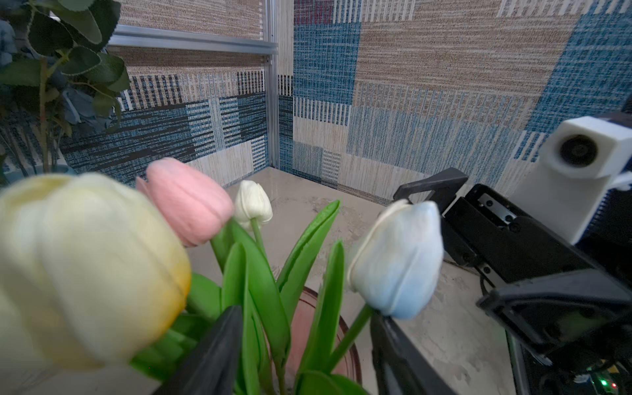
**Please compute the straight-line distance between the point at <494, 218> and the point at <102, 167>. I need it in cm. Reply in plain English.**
The real-world distance between the point at <494, 218> and the point at <102, 167> is approximately 64.9 cm.

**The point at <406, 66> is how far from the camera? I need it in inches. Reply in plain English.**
The range from the camera to the point at <406, 66> is 21.7 in.

